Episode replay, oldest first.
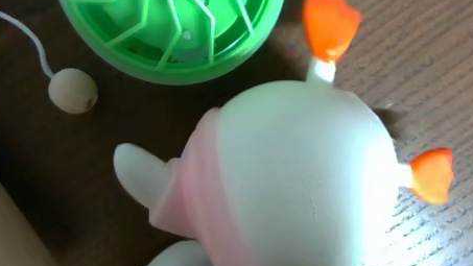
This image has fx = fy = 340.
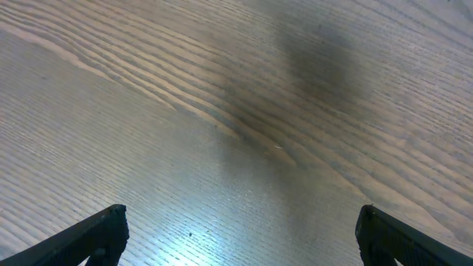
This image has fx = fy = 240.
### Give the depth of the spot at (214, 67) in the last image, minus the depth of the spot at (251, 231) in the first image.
19.6 cm.

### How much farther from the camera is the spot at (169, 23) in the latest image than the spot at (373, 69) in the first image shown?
16.5 cm.

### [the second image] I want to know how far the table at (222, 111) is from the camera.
25.2 cm.

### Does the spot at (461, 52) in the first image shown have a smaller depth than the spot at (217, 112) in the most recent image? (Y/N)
Y.

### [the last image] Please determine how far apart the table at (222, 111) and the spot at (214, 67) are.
5.1 cm.

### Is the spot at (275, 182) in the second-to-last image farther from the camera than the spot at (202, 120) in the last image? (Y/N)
N.

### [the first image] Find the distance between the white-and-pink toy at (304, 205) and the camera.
6.5 cm.

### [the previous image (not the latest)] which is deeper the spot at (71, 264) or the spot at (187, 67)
The spot at (71, 264).

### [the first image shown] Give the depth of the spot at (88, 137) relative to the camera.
10.5 cm.

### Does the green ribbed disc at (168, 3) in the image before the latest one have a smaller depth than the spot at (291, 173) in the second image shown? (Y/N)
Y.

